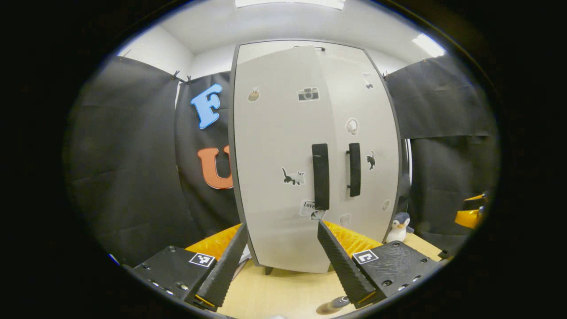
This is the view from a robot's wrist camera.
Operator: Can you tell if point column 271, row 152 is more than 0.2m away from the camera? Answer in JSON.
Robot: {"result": true}
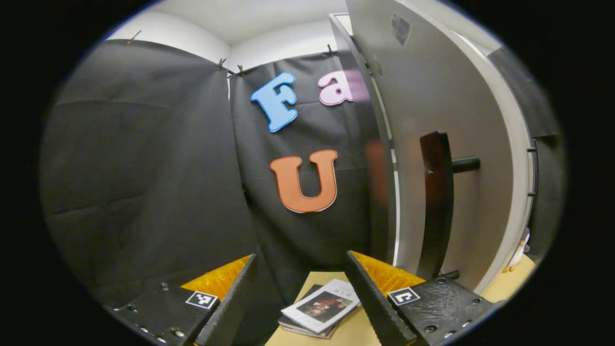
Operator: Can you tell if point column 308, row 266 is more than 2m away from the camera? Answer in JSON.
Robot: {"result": false}
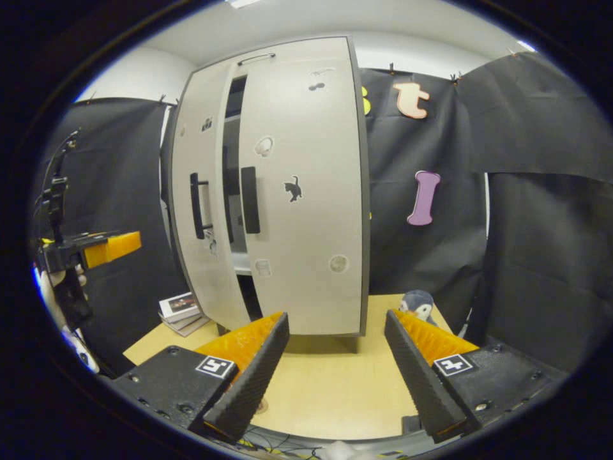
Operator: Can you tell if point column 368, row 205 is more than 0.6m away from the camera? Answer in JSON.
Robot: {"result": false}
